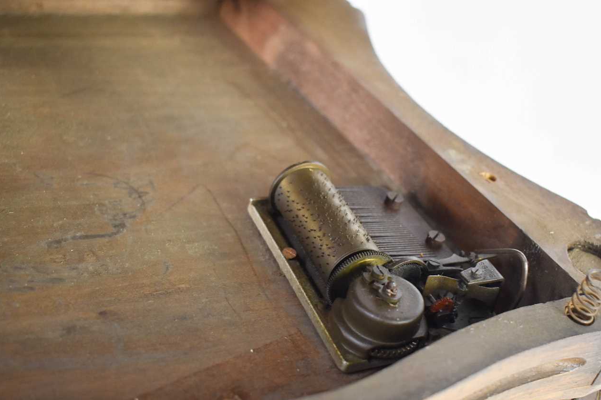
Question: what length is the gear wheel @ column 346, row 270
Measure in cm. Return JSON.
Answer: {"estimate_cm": 1.9}

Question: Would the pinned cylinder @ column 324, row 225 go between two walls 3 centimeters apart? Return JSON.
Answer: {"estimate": true}

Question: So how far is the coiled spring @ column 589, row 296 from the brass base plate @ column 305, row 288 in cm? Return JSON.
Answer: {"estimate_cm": 8.2}

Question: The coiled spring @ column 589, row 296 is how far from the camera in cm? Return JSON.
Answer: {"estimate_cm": 29.0}

